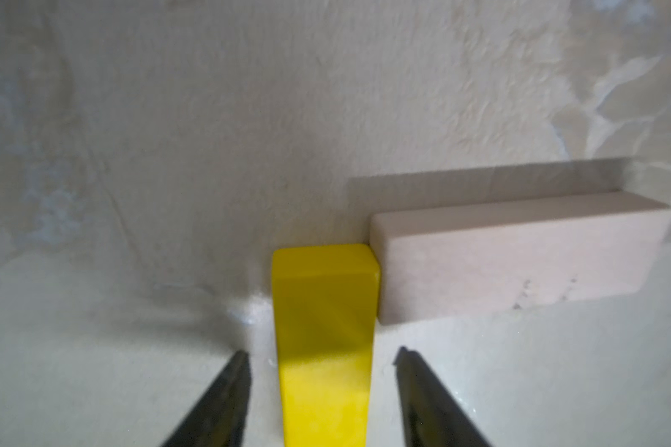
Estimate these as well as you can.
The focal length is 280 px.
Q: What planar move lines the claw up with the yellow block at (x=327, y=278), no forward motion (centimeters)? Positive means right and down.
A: [-0.2, -3.8]
